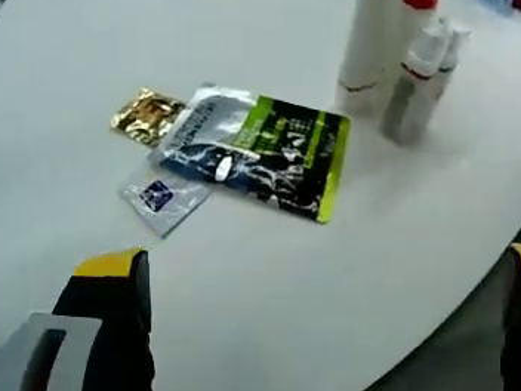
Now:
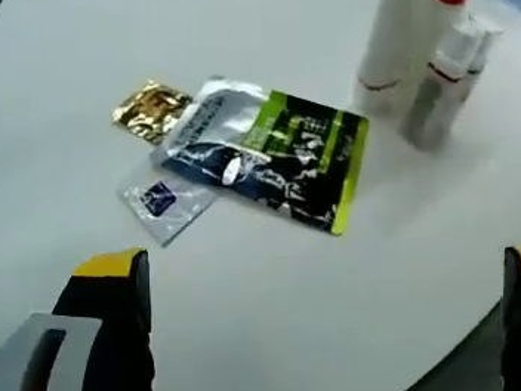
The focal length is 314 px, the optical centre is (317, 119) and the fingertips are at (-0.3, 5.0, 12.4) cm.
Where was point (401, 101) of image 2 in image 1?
[379, 100]
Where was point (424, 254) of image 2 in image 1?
[405, 240]
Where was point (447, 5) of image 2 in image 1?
[418, 10]
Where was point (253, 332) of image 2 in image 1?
[248, 317]
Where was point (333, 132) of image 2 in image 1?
[317, 131]
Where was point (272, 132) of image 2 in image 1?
[260, 132]
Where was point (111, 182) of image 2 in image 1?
[111, 183]
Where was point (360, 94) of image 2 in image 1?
[341, 95]
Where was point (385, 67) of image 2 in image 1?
[363, 70]
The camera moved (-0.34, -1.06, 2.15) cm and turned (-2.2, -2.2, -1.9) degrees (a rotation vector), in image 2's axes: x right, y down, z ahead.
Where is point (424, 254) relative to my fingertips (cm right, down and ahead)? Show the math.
Match in image 1: (405, 240)
Lens distortion: too large to triangulate
Depth by eye ≈ 20.9 cm
Right of the camera ≈ 7.9 cm
Down from the camera ≈ 10.0 cm
Offset = (right, down, depth) - fingertips = (7.9, 10.0, 20.9) - (-0.3, 5.0, 12.4) = (8.2, 5.0, 8.5) cm
If I closed now, would that point be between the fingertips? no
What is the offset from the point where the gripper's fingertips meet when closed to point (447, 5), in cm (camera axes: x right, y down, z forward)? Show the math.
Match in image 1: (418, 10)
Lens distortion: too large to triangulate
Depth by eye ≈ 23.7 cm
Right of the camera ≈ 11.0 cm
Down from the camera ≈ -9.6 cm
Offset = (right, down, depth) - fingertips = (11.0, -9.6, 23.7) - (-0.3, 5.0, 12.4) = (11.3, -14.6, 11.3) cm
If I closed now, would that point be between the fingertips? no
